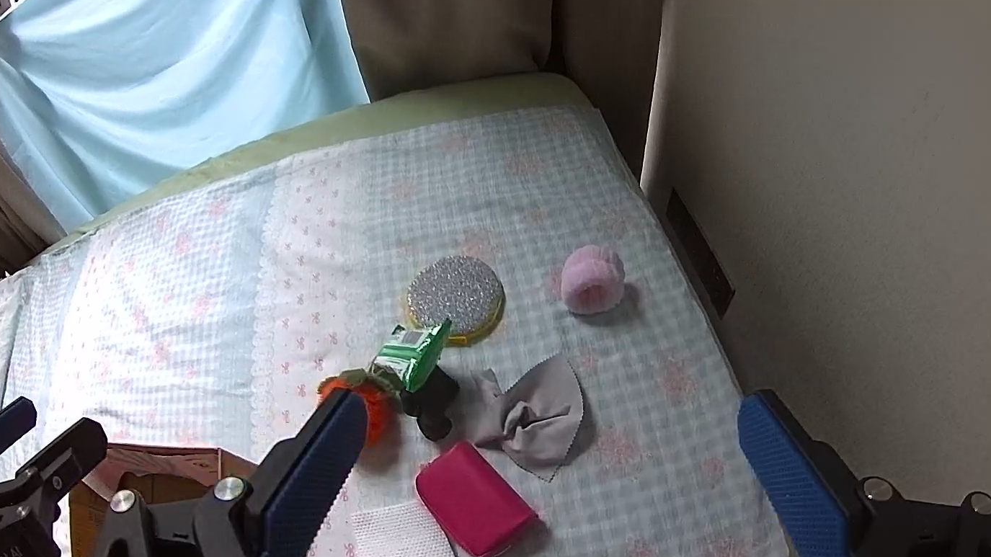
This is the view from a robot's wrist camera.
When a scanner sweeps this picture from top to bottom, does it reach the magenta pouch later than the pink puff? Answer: Yes
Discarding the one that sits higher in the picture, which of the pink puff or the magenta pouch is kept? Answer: The magenta pouch
